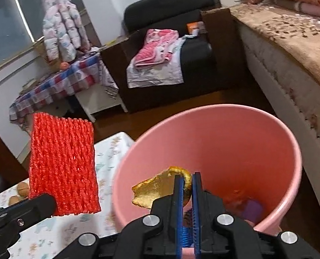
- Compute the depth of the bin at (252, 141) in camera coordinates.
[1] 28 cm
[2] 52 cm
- 1
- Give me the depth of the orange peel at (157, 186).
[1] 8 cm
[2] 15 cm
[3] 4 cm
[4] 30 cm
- 2
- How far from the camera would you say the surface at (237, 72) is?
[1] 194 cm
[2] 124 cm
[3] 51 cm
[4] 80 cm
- 2
